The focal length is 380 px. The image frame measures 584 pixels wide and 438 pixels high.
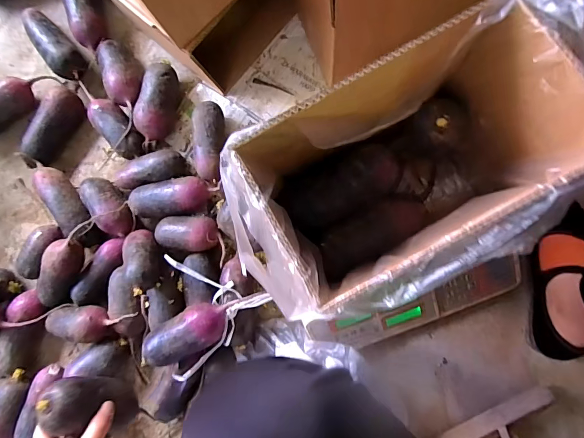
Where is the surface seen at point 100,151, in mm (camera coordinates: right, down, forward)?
(-350, -123, 681)

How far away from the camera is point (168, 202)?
0.597 metres

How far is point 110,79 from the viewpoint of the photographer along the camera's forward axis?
635mm

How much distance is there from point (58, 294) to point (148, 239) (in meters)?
0.181

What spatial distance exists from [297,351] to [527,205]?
37.6 cm

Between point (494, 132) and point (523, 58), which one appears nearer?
point (523, 58)

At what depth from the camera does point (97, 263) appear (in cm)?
60.0

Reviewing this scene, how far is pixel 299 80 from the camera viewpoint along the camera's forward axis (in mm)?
665

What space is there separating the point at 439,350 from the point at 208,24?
0.589 m

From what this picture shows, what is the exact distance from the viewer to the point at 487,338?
1.942 feet

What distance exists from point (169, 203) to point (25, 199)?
1.041 ft

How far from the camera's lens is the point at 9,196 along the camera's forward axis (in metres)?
0.686

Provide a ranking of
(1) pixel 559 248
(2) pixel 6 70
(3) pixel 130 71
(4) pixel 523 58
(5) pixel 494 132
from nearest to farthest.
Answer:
(4) pixel 523 58, (5) pixel 494 132, (1) pixel 559 248, (3) pixel 130 71, (2) pixel 6 70

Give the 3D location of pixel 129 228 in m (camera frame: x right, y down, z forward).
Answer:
(-0.274, 0.015, 0.626)

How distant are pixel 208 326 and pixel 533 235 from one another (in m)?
0.409

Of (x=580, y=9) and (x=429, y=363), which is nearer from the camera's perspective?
(x=580, y=9)

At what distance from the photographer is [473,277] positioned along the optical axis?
0.556 metres

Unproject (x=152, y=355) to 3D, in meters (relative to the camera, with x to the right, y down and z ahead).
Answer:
(-0.197, 0.191, 0.523)

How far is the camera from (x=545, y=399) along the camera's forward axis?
537mm

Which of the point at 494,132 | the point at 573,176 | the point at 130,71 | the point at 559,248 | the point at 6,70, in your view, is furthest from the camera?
the point at 6,70

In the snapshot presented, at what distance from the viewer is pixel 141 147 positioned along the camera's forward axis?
2.093 ft

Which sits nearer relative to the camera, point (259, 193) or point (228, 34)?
point (259, 193)

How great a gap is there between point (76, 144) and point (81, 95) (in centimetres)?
9.0
